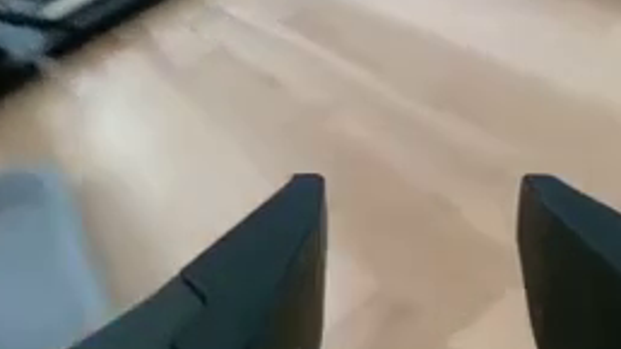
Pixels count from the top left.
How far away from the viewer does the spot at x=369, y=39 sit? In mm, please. 524 millimetres
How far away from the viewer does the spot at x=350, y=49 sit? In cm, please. 52.2 centimetres
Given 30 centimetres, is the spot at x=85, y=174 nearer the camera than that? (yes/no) no
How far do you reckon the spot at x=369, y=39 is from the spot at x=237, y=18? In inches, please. 6.2 inches
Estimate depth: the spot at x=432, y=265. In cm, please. 33.4 centimetres
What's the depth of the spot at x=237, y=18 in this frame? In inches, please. 25.2 inches
